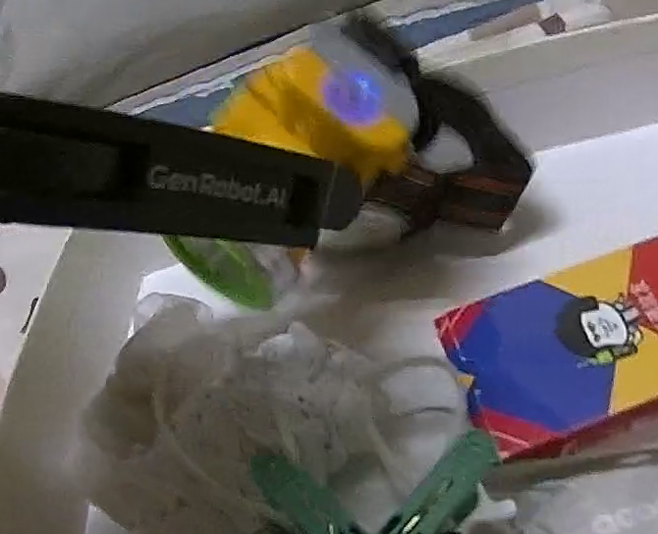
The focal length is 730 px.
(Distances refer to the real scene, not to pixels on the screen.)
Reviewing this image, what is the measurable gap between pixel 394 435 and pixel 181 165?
0.094 metres

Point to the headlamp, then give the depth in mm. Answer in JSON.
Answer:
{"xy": [327, 119], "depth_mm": 204}

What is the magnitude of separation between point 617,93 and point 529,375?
14.6cm

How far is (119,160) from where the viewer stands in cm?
13.2

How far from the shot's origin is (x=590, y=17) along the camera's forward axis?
1.082 ft

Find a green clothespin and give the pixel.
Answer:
(386, 531)

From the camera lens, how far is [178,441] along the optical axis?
20.1 centimetres

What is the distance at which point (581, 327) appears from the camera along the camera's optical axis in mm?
199

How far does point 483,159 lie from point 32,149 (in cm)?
15.8

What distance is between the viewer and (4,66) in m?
0.540

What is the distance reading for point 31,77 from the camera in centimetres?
53.8

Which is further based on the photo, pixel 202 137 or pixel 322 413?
pixel 322 413

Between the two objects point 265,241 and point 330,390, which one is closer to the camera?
point 265,241

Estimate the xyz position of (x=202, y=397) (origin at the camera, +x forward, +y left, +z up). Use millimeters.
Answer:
(206, 36, -37)

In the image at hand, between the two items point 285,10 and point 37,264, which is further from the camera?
point 285,10

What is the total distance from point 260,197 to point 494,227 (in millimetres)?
127

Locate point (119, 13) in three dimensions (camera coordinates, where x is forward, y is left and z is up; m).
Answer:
(0.523, 0.160, 0.197)

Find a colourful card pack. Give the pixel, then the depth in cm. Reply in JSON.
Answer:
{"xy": [612, 345], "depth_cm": 19.1}

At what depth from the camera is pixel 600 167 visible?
0.905ft

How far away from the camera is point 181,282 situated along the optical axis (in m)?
0.323
